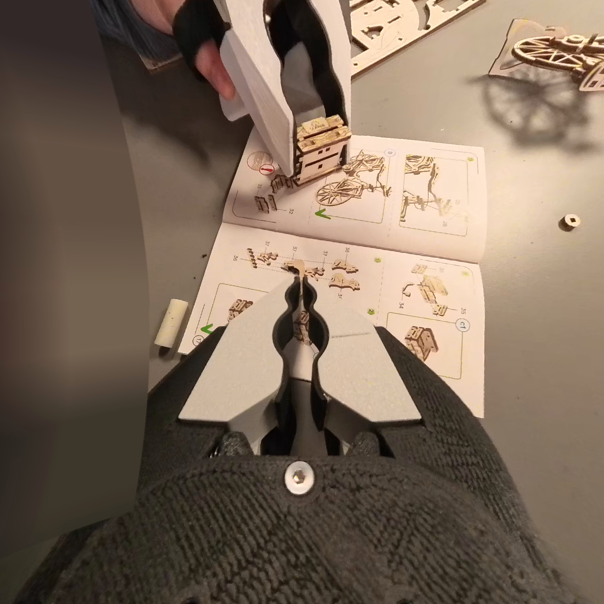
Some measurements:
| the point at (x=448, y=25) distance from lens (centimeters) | 21.5 |
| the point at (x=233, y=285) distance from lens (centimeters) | 15.6 |
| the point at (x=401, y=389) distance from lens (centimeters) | 7.2 |
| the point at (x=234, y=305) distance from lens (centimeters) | 15.3 |
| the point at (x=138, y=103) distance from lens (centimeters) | 20.2 |
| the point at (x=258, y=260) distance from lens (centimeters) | 16.1 |
